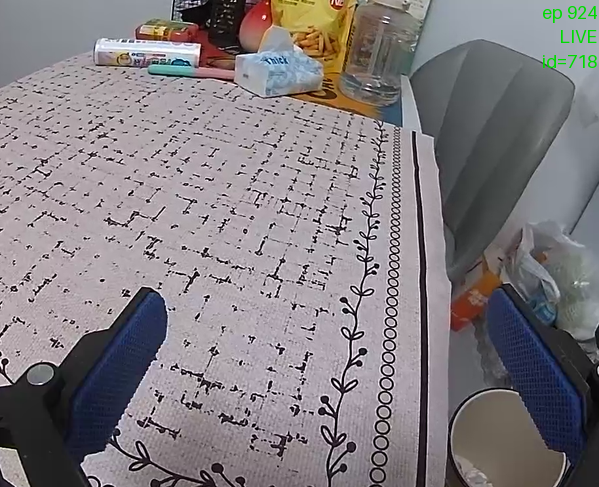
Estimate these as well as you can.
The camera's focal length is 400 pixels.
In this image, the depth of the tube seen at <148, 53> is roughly 61.9 centimeters.
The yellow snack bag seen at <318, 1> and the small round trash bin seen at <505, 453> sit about 100.7 centimeters from each other.
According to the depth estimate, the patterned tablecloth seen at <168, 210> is 36.5 centimeters from the camera.
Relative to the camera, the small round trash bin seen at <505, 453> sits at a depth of 67.7 centimeters.
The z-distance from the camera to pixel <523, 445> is 63.3 centimeters.
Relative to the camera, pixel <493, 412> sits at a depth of 65.6 centimeters.
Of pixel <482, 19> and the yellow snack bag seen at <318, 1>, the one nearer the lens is the yellow snack bag seen at <318, 1>.
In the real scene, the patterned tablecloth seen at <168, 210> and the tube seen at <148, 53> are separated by 41.8 centimeters, point to point.
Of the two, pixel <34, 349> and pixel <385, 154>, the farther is pixel <385, 154>.
